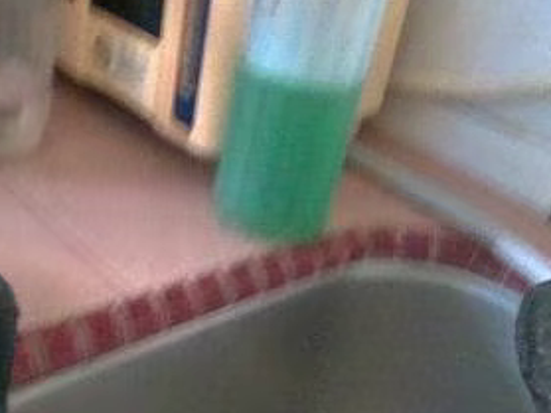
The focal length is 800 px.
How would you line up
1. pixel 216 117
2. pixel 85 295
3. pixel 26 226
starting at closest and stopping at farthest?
pixel 85 295, pixel 26 226, pixel 216 117

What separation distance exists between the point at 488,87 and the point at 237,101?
0.19m

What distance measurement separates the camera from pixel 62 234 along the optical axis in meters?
0.36

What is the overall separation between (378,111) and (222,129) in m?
0.18

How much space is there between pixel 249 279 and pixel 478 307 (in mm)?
128

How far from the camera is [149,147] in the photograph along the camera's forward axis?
46.4 cm

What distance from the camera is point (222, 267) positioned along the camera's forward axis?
1.202 feet

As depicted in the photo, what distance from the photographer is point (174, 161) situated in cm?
45.5

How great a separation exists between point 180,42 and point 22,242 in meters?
0.13

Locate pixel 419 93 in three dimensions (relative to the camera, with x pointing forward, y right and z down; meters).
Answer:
(0.528, 0.092, -0.072)

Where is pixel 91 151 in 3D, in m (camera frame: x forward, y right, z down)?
(0.446, -0.105, -0.031)

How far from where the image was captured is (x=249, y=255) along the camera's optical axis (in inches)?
14.96

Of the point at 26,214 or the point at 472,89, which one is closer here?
the point at 26,214

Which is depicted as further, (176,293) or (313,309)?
(313,309)

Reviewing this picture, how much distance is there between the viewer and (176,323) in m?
0.33

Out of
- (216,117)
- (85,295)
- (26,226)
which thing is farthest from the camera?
(216,117)

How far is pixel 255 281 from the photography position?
1.209 ft

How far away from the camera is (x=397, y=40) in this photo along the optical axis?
505 millimetres

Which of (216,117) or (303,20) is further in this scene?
(216,117)

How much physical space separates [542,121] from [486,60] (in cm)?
5.0

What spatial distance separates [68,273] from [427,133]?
0.28m

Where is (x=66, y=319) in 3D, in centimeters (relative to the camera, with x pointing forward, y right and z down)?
(30.8, -8.4, 4.5)

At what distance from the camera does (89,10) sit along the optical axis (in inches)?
17.91
